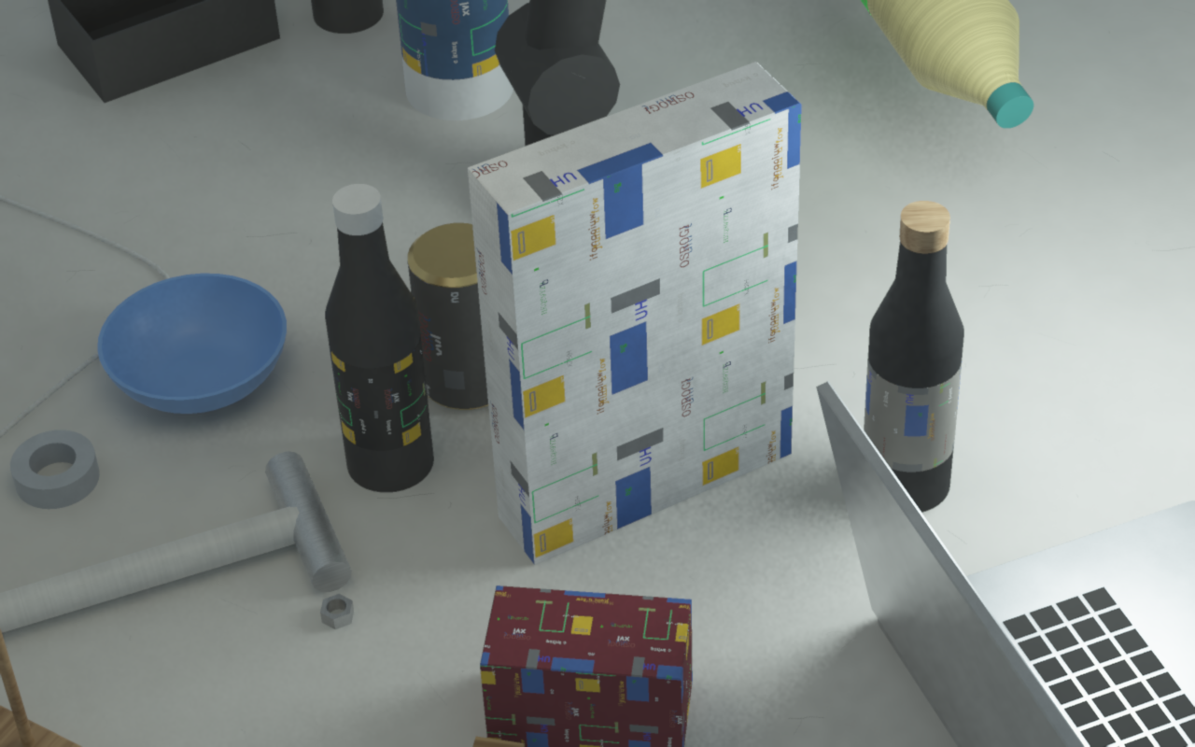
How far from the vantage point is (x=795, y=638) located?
1.55 meters

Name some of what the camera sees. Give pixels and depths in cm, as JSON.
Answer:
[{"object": "can", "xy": [449, 316], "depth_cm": 164.7}, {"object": "nut", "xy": [333, 605], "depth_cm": 157.7}]

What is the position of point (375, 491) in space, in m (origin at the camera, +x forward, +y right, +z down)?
(1.657, -0.150, 0.080)

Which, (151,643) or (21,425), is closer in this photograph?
(151,643)

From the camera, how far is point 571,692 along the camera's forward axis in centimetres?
144.8

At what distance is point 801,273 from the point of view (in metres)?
1.81

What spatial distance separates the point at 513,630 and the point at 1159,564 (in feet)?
1.40

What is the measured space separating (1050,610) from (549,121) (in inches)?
20.10

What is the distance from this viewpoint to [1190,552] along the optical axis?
1.57 m

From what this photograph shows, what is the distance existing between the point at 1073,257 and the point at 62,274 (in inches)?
29.70

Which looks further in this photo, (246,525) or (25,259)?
(25,259)

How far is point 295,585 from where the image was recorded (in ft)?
5.24

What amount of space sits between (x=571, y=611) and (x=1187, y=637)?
0.39 meters

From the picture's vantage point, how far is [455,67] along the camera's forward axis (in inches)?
75.68

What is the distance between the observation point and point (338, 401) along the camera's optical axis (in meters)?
1.62

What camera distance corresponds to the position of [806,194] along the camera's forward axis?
1874 mm

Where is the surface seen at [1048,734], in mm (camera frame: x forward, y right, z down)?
(1228, 227, 181)

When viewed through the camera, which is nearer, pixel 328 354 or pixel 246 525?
pixel 246 525
